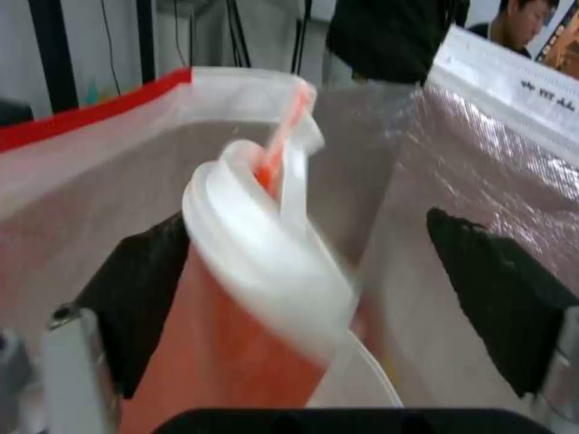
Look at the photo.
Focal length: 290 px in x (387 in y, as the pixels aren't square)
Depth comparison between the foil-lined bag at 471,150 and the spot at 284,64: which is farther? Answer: Farther: the spot at 284,64
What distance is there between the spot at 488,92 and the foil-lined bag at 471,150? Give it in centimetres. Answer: Close to 3.5 cm.
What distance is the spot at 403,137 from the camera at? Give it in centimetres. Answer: It's roughly 27.3 cm from the lens.
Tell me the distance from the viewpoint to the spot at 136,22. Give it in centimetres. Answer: Close to 109.0 cm.
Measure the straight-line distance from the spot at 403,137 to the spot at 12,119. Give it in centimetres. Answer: About 62.8 cm.
